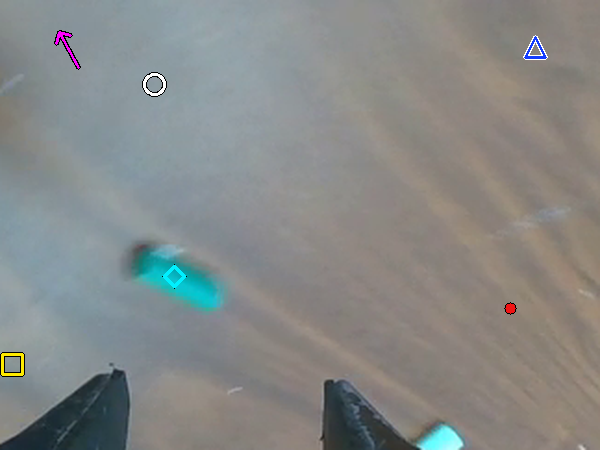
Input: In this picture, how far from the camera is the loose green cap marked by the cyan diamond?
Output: From the look of it, the loose green cap marked by the cyan diamond is 238 mm from the camera.
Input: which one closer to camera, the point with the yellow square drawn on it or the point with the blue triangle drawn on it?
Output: In this photo, of the point with the yellow square drawn on it and the point with the blue triangle drawn on it, the one closer to the camera is the point with the yellow square drawn on it.
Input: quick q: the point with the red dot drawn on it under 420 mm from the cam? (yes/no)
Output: yes
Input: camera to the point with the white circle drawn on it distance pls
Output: From the viewpoint of this photo, the point with the white circle drawn on it is 220 mm away.
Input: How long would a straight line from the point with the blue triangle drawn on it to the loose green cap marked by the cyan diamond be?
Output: The distance of the point with the blue triangle drawn on it from the loose green cap marked by the cyan diamond is about 158 mm.
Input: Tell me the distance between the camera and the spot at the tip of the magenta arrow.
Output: The depth of the spot at the tip of the magenta arrow is 204 mm.
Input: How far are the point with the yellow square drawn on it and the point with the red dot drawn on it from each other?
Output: Going straight from the point with the yellow square drawn on it to the point with the red dot drawn on it covers 211 mm.
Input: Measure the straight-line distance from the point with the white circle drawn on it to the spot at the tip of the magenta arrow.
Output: Taking depth into account, the point with the white circle drawn on it and the spot at the tip of the magenta arrow are 31 mm apart.
